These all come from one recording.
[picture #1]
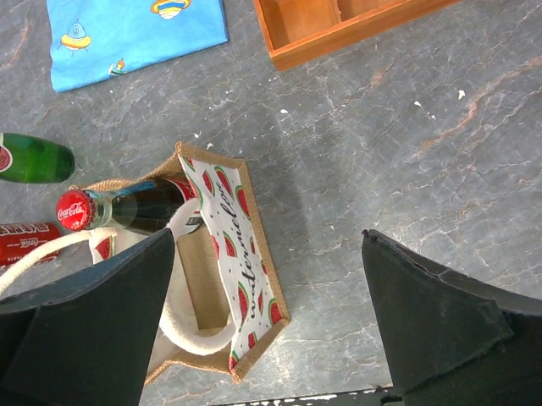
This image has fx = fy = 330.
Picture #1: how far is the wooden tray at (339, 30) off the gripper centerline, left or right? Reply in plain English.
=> I'd say 79 millimetres to the right.
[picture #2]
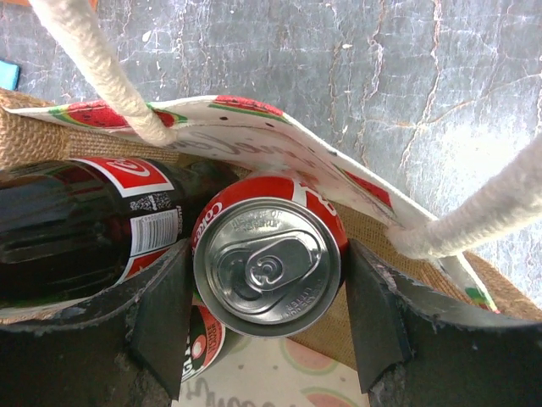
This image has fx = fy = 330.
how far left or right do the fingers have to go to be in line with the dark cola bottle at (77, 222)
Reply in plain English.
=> Best guess: 62 millimetres to the left.
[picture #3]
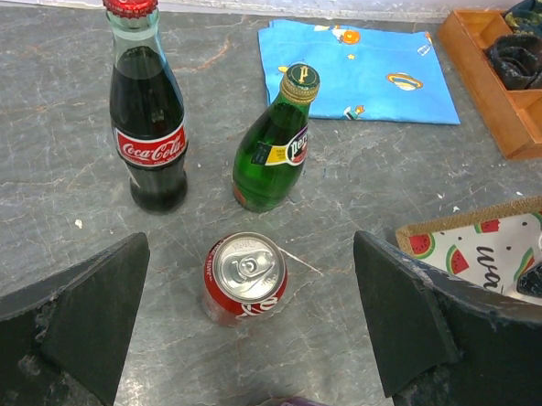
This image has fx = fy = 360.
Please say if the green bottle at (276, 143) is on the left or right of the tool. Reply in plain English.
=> The green bottle at (276, 143)? right.
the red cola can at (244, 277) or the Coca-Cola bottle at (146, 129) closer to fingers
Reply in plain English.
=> The red cola can is closer.
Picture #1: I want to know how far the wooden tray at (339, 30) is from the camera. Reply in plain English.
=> I'd estimate 364 millimetres.
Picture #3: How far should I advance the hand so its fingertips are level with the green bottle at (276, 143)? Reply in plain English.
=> Something like 144 millimetres.
